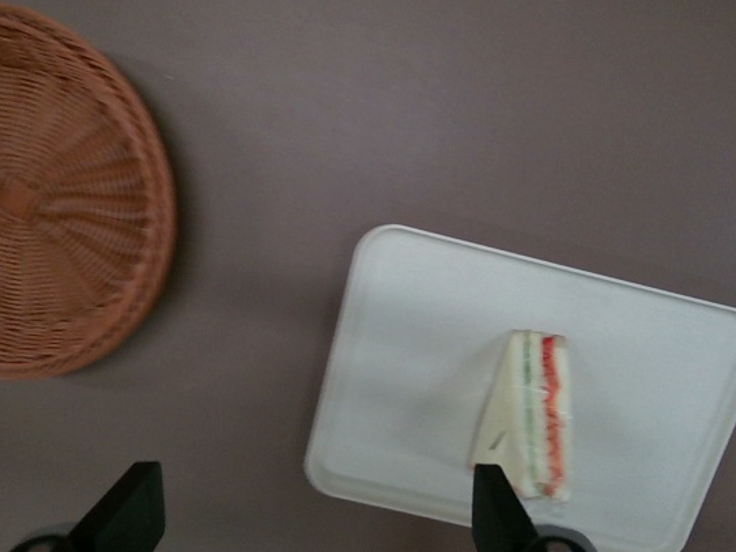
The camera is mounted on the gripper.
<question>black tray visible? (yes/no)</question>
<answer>no</answer>
<question>Please tell me the depth of the point at 27,74 as seen from the camera.</question>
<answer>About 0.436 metres from the camera.</answer>
<question>Give the depth of the sandwich relative to the camera.</question>
<answer>Its depth is about 0.434 metres.</answer>
<question>Distance of the reddish-brown woven basket from the lens?</question>
<answer>That's 0.453 metres.</answer>
